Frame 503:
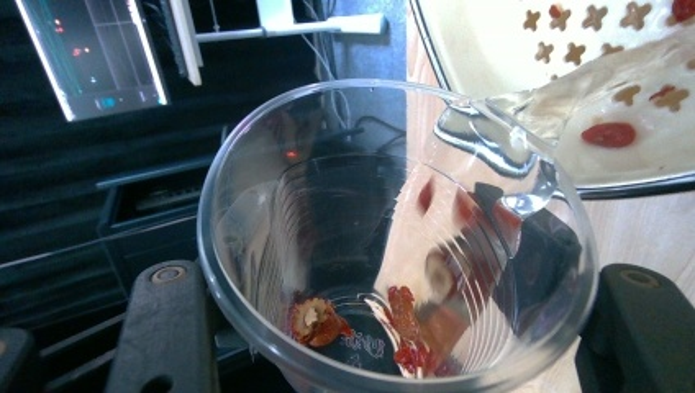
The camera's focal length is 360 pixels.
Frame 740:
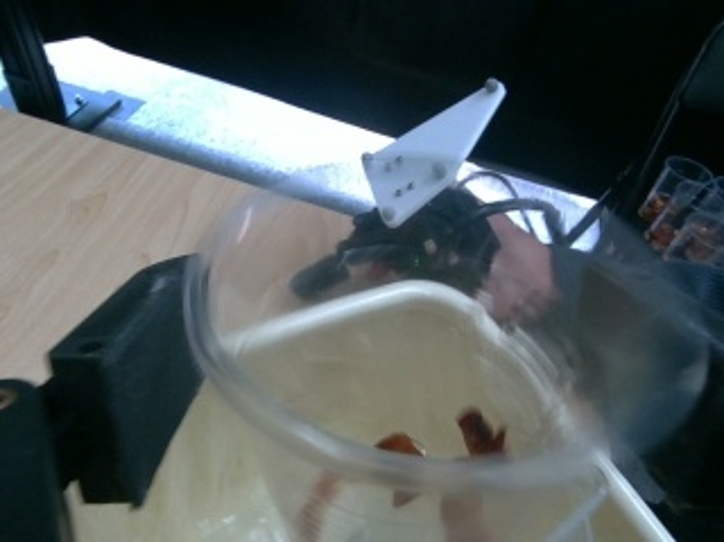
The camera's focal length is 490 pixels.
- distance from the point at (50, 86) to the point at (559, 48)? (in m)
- Around 1.24m
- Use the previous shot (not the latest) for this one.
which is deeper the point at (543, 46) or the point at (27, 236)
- The point at (27, 236)
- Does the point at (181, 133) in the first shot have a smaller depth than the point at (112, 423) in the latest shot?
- No
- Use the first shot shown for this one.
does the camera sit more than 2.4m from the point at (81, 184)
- No
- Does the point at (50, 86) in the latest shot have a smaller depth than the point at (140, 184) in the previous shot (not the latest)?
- Yes
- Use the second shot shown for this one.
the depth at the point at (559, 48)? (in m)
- Around 0.97m
